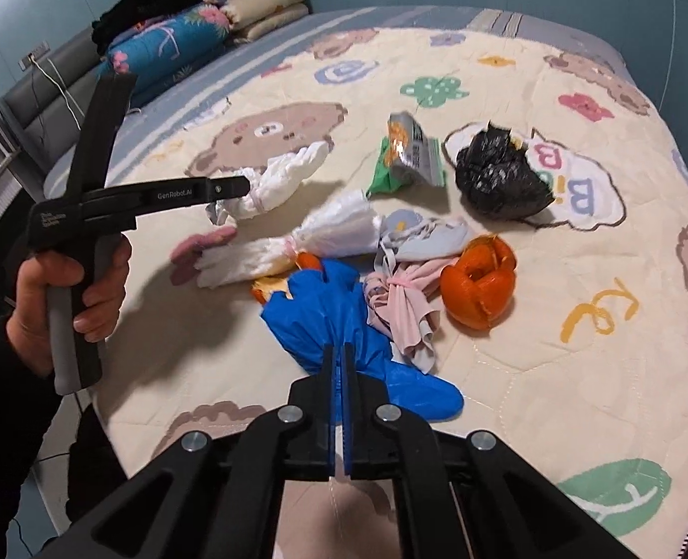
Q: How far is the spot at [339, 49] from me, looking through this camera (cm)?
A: 53.5 centimeters.
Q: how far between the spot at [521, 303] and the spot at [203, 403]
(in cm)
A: 22.5 centimeters.
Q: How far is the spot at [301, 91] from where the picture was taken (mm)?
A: 448 millimeters.
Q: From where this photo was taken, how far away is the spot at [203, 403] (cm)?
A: 18.2 centimeters.
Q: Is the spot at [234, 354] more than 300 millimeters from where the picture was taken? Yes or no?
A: No.
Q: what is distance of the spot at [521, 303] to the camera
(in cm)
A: 18.0 centimeters.
